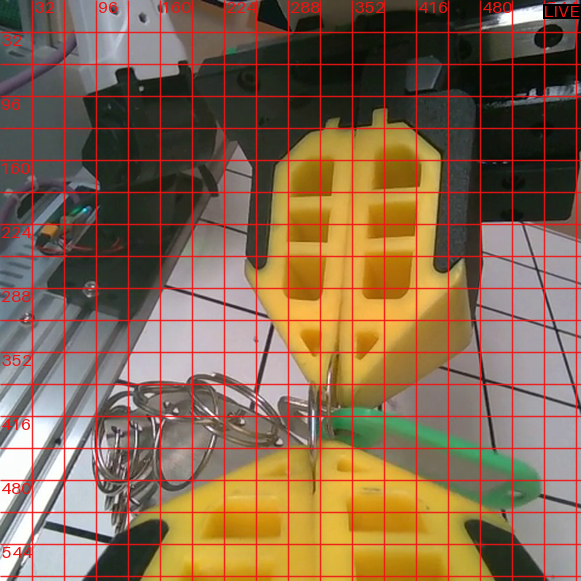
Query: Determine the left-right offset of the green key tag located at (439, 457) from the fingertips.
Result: That's 0.026 m right.
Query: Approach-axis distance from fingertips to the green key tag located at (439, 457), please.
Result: Still 0.006 m.
